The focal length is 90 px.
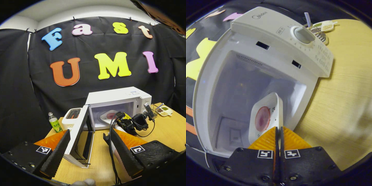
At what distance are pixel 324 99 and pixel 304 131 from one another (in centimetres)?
10.0

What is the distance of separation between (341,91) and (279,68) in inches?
5.64

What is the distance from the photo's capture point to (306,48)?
0.12 meters

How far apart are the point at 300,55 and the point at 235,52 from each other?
112mm

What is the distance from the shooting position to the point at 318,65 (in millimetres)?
147

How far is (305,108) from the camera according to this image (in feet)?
0.68

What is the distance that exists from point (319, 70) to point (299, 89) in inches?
2.76

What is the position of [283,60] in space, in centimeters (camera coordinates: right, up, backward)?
(0.9, 6.8, -14.5)

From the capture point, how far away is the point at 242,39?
0.310 ft

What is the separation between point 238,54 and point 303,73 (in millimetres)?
138

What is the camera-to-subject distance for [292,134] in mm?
106

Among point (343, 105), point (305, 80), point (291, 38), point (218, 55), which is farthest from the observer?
point (305, 80)

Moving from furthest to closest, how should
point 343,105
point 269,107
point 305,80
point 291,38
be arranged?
point 269,107 → point 305,80 → point 343,105 → point 291,38

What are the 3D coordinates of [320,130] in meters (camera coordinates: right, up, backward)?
(0.092, -0.092, -0.149)

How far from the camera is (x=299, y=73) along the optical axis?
0.17 m

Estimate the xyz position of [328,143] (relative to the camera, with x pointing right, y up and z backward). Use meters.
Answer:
(0.105, -0.116, -0.117)

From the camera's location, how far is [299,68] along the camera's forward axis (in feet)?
0.54

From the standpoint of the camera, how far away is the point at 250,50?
0.11m

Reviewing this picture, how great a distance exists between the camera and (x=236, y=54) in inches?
4.45

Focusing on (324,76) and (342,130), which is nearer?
(342,130)

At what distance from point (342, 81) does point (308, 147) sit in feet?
0.55

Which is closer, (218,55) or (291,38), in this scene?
(218,55)
